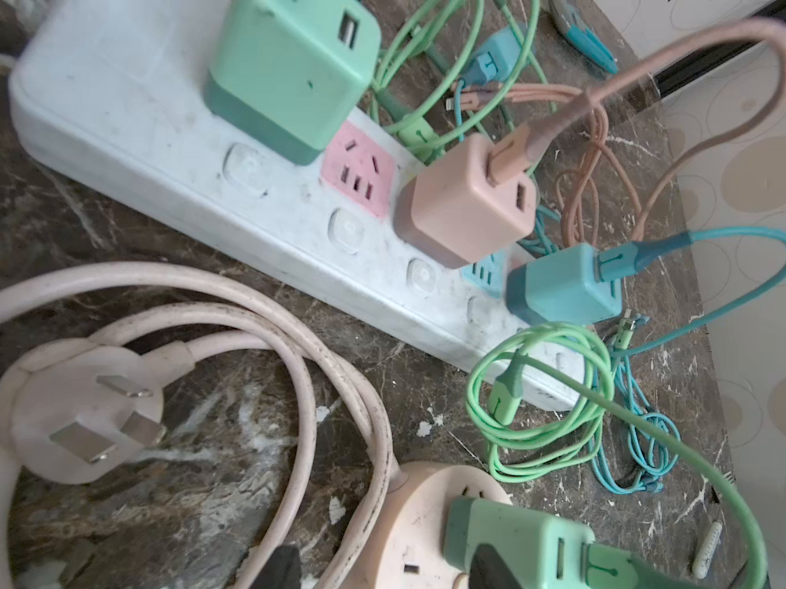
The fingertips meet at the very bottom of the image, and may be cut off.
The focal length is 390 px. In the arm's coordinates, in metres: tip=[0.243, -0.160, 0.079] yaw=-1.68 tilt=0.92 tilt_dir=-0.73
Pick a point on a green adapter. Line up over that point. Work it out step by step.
Green adapter: pixel (292, 64)
Going straight down, the gripper lands at: (266, 529)
Gap right in the image ≈ -0.028 m (measured parallel to the ground, though from here the point appears right of the landing spot)
Gap up in the image ≈ 0.126 m
Image right, in the arm's axes = (cos(yaw), sin(yaw)) = (cos(-1.68), sin(-1.68)) = (-0.109, -0.994)
Image up, in the arm's axes = (-sin(yaw), cos(yaw)) = (0.994, -0.109)
Move = gap right · image right + gap up · image up = -0.028 · (-0.109, -0.994) + 0.126 · (0.994, -0.109) = (0.128, 0.014) m
Goal = tip + move = (0.243, -0.160) + (0.128, 0.014) = (0.371, -0.146) m
Distance to move = √(0.128² + 0.014²) = 0.129 m
Lined up already (within 0.02 m)? 0.129 ≥ 0.02, so no
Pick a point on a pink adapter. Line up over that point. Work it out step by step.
Pink adapter: pixel (463, 215)
Going straight down, the gripper lands at: (266, 529)
Gap right in the image ≈ 0.047 m
Gap up in the image ≈ 0.110 m
Image right, in the arm's axes = (cos(yaw), sin(yaw)) = (cos(-1.68), sin(-1.68)) = (-0.109, -0.994)
Image up, in the arm's axes = (-sin(yaw), cos(yaw)) = (0.994, -0.109)
Move = gap right · image right + gap up · image up = 0.047 · (-0.109, -0.994) + 0.110 · (0.994, -0.109) = (0.104, -0.059) m
Goal = tip + move = (0.243, -0.160) + (0.104, -0.059) = (0.347, -0.219) m
Distance to move = √(0.104² + (-0.059)²) = 0.120 m
Lined up already (within 0.02 m)? 0.120 ≥ 0.02, so no
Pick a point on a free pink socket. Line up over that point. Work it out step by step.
Free pink socket: pixel (358, 165)
Going straight down, the gripper lands at: (266, 529)
Gap right in the image ≈ 0.019 m
Gap up in the image ≈ 0.138 m
Image right, in the arm's axes = (cos(yaw), sin(yaw)) = (cos(-1.68), sin(-1.68)) = (-0.109, -0.994)
Image up, in the arm's axes = (-sin(yaw), cos(yaw)) = (0.994, -0.109)
Move = gap right · image right + gap up · image up = 0.019 · (-0.109, -0.994) + 0.138 · (0.994, -0.109) = (0.135, -0.034) m
Goal = tip + move = (0.243, -0.160) + (0.135, -0.034) = (0.378, -0.194) m
Distance to move = √(0.135² + (-0.034)²) = 0.139 m
Lined up already (within 0.02 m)? 0.139 ≥ 0.02, so no
